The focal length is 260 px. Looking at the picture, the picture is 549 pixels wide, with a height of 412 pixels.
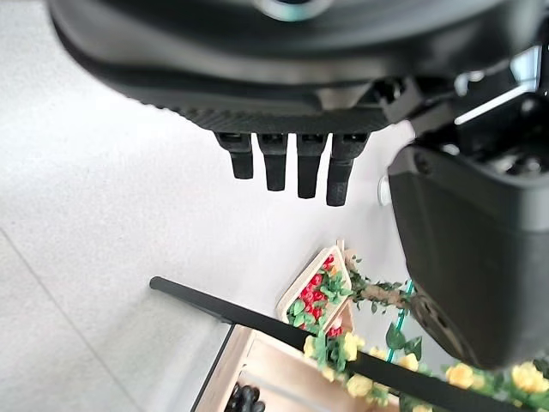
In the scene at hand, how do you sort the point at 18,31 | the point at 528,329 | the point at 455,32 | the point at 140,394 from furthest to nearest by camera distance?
the point at 140,394
the point at 18,31
the point at 528,329
the point at 455,32

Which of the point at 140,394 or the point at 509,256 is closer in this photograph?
the point at 509,256

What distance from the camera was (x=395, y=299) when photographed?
108.7cm

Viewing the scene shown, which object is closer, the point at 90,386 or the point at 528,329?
the point at 528,329

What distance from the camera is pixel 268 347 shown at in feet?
1.187

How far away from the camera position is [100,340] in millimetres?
542

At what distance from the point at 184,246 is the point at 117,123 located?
0.322 metres

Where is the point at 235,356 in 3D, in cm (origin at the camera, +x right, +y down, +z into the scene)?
(-7.0, 19.4, 34.8)

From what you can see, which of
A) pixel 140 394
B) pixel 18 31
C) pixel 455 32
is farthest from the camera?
pixel 140 394

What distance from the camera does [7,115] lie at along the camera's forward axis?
0.420 m

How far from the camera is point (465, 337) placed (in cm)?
7.6

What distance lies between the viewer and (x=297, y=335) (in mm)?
375

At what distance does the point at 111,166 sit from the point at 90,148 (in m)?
0.048

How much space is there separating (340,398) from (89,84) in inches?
29.55

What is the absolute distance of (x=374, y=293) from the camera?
3.742 feet

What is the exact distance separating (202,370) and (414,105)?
89.5cm

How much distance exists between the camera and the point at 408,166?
68mm

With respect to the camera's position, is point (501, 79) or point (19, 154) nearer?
point (501, 79)

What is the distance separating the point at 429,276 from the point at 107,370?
71.8cm

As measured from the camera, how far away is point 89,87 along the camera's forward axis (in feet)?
1.668

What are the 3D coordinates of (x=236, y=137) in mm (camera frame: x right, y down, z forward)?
(-23, -34, 118)

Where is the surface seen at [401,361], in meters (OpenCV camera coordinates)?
(0.141, 0.184, 0.319)

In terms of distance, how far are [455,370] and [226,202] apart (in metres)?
0.663
